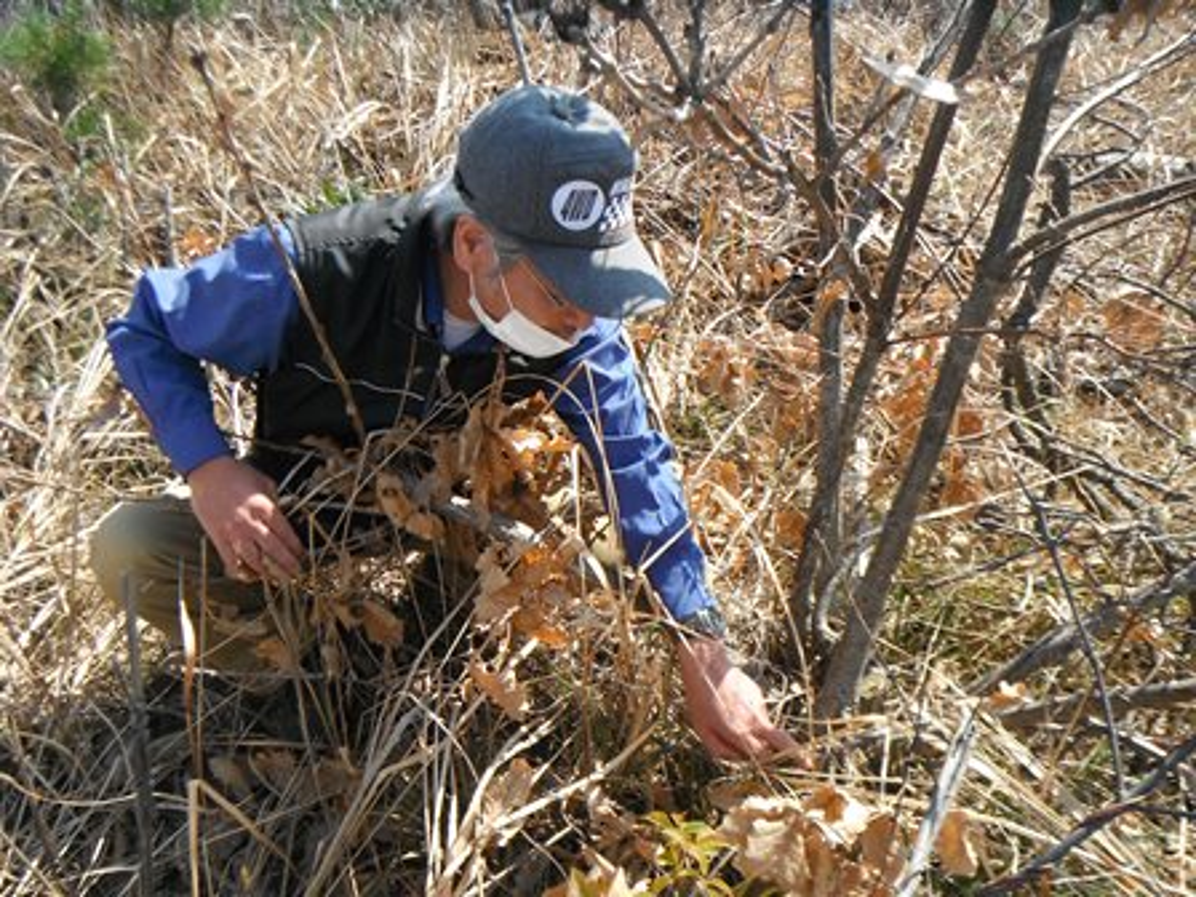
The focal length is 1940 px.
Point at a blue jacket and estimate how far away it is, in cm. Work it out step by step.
Pixel: (257, 335)
Edge pixels: (134, 308), (679, 484)
Apparent size = sqrt((679 - 134)^2 + (484 - 308)^2) = 573 px
Actual size: about 66.2 cm
Depth = focal length * actual size / apparent size = 1940 * 66.2 / 573 = 224.1 cm
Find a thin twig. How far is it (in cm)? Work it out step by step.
Pixel: (1082, 631)
Edge pixels: (1015, 465), (1125, 791)
Apparent size = sqrt((1125 - 1015)^2 + (791 - 465)^2) = 344 px
Actual size: about 34.0 cm
Depth = focal length * actual size / apparent size = 1940 * 34.0 / 344 = 191.7 cm
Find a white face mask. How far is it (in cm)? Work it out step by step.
Pixel: (521, 329)
Edge pixels: (471, 300), (567, 351)
Apparent size = sqrt((567 - 471)^2 + (351 - 300)^2) = 109 px
Actual size: about 12.2 cm
Depth = focal length * actual size / apparent size = 1940 * 12.2 / 109 = 217.1 cm
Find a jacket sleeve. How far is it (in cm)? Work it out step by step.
Pixel: (634, 465)
Edge pixels: (583, 340), (690, 612)
Apparent size = sqrt((690 - 583)^2 + (612 - 340)^2) = 292 px
Actual size: about 34.1 cm
Depth = focal length * actual size / apparent size = 1940 * 34.1 / 292 = 226.6 cm
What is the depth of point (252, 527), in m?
2.20
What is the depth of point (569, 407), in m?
2.32
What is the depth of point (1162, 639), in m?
2.29
